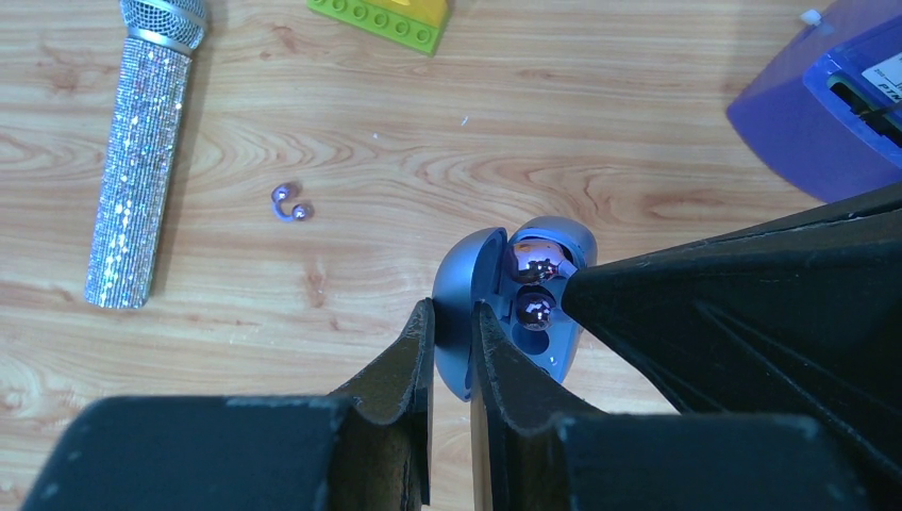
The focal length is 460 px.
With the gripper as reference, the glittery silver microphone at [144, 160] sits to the left.
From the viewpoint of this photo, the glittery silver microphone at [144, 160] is 313 mm away.
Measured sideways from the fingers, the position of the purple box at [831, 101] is 190 mm right.
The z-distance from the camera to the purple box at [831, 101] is 231 mm.
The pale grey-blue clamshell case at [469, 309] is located 19 mm from the end effector's fingertips.
